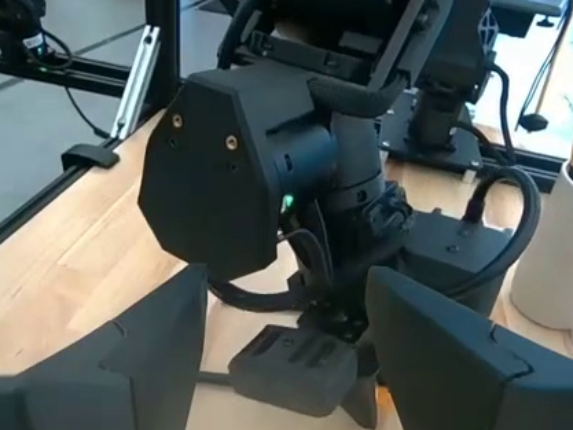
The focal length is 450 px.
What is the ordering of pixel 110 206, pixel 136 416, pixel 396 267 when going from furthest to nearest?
pixel 110 206 > pixel 396 267 > pixel 136 416

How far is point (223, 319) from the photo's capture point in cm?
33.6

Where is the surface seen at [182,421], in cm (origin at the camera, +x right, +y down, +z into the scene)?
(-2.0, 3.9, 8.2)

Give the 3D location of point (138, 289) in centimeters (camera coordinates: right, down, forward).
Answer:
(-11.9, 5.9, 34.7)

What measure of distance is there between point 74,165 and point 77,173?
0.056 ft

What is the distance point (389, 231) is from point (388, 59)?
8.1cm

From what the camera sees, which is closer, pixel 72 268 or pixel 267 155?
pixel 267 155

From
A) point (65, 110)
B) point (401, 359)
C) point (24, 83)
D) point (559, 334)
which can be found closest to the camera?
point (401, 359)

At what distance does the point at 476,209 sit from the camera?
246mm

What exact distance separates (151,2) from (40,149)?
1688 mm

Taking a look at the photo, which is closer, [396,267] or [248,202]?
[248,202]

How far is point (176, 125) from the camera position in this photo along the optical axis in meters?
0.155

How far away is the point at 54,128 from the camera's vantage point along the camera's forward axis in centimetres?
209.8

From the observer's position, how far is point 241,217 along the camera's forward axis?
15.4 centimetres

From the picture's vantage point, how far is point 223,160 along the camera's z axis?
0.492ft

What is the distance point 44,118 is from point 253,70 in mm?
2384

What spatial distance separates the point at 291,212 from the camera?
0.173m

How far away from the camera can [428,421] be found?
0.259ft

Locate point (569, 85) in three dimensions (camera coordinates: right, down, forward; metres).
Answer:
(2.364, -1.082, 3.926)

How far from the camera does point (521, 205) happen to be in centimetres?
53.6

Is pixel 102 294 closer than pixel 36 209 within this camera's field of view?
Yes

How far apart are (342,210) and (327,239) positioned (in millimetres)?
15

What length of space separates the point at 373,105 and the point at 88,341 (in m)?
0.137
